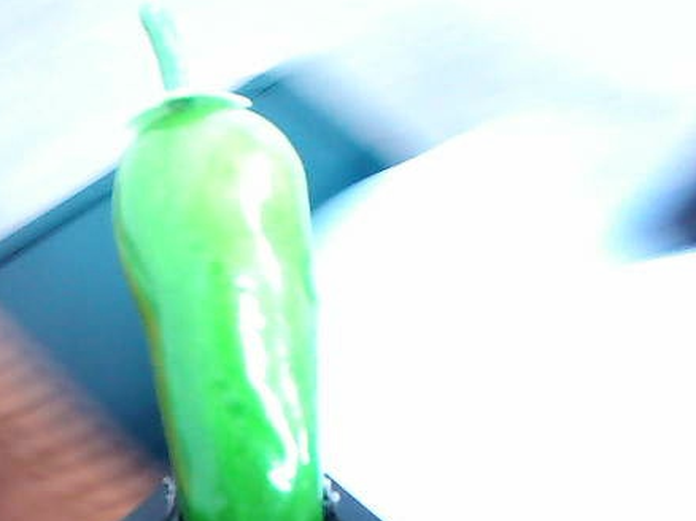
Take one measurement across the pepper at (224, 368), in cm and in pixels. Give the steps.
True size ≈ 2.3 cm
Endpoints: (156, 374), (315, 362)
Size in pixels = √((315 − 156)² + (374 − 362)²) = 159 px
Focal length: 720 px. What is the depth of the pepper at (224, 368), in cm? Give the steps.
Depth = focal length × true size / size in pixels = 720 × 2.3 / 159 = 10.4 cm
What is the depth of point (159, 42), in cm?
12.9
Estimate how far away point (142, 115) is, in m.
0.107
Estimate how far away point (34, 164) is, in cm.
40.3
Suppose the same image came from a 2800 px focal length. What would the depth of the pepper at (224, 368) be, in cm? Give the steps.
Depth = focal length × true size / size in pixels = 2800 × 2.3 / 159 = 40.5 cm
